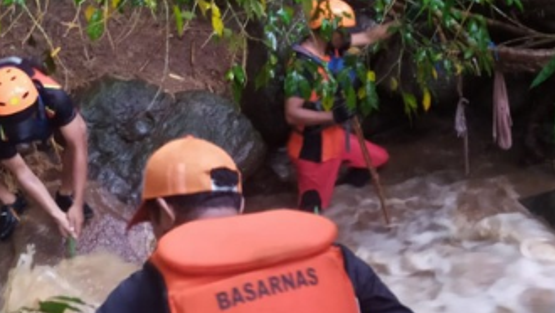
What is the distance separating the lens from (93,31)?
3.73m

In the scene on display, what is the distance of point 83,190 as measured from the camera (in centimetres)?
463

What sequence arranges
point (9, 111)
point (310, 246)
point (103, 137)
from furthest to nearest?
point (103, 137) > point (9, 111) > point (310, 246)

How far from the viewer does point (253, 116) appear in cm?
670

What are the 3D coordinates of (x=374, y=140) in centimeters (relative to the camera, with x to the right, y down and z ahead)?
(91, -15, 758)

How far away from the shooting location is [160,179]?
2204 mm

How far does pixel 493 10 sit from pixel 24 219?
3.97 meters

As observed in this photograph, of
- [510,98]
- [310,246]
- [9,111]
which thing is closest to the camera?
[310,246]

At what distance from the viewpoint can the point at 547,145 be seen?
22.8ft

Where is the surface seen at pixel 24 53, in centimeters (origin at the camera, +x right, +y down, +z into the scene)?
(-188, -77, 620)

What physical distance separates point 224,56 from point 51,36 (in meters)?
1.35

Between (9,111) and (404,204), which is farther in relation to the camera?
(404,204)

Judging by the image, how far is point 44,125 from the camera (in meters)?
4.46

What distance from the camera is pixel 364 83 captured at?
484cm

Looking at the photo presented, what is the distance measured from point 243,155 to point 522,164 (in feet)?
8.65

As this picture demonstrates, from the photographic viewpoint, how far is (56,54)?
19.6 ft

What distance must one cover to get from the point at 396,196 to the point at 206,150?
476 centimetres

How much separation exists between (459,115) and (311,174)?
1.26 meters

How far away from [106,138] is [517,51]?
9.97ft

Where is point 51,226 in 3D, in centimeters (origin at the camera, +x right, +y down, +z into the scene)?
(-127, 40, 460)

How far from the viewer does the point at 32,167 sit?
5.43 meters

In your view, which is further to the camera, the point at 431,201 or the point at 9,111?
the point at 431,201

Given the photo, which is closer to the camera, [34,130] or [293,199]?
[34,130]
